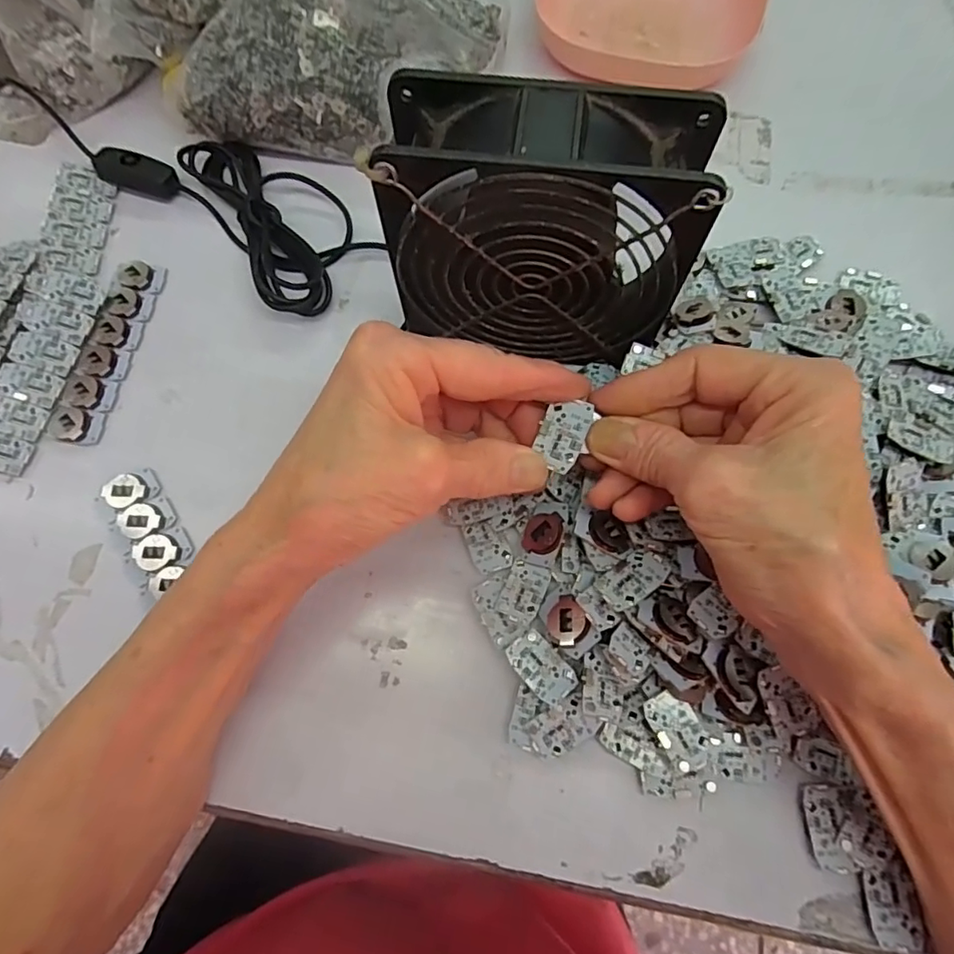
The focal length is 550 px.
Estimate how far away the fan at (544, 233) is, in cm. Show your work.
Endpoints: (373, 195), (729, 195)
Real span: about 15.1 cm
Span in the image = 729 - 373 = 356 px
Depth = focal length * real span / span in the image = 550 * 15.1 / 356 = 23.3 cm
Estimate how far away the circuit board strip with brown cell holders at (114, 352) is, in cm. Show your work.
Endpoints: (146, 263), (69, 443)
Real span: about 10.3 cm
Span in the image = sqrt((146 - 69)^2 + (443 - 263)^2) = 196 px
Depth = focal length * real span / span in the image = 550 * 10.3 / 196 = 28.9 cm
